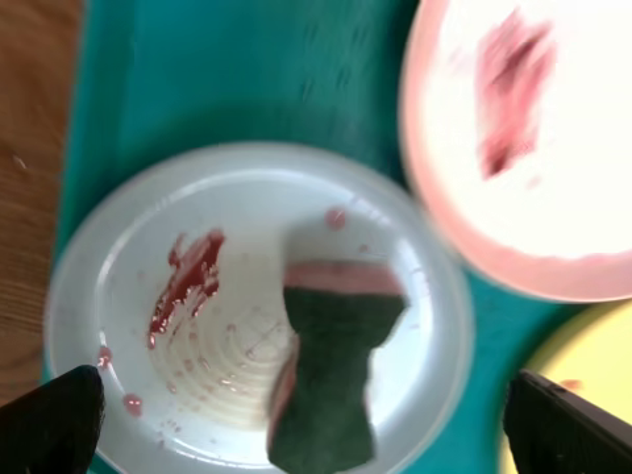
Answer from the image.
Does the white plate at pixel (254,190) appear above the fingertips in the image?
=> Yes.
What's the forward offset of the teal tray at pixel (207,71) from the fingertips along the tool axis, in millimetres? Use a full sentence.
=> To be level with the teal tray at pixel (207,71), the gripper must still advance 114 mm.
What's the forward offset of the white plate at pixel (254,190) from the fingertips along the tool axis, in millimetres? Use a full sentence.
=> To be level with the white plate at pixel (254,190), the gripper must still advance 105 mm.
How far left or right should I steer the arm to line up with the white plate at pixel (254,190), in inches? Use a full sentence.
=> The left/right displacement of the white plate at pixel (254,190) relative to the tool tip is 0.8 in left.
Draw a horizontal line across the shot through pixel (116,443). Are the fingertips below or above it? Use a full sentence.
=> The fingertips appear above pixel (116,443) in the shot.
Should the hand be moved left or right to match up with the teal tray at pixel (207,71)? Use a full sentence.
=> In the photo, the teal tray at pixel (207,71) is found to the left of the gripper.
